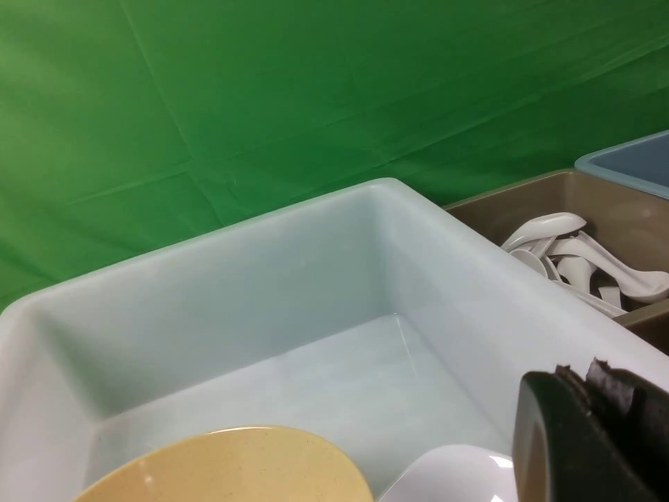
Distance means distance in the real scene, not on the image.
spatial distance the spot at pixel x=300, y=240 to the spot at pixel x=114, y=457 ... 263 millimeters
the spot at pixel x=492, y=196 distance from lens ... 683 millimeters
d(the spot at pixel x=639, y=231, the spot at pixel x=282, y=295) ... 355 millimeters
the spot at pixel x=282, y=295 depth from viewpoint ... 634 millimeters
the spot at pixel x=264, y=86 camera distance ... 600 millimeters
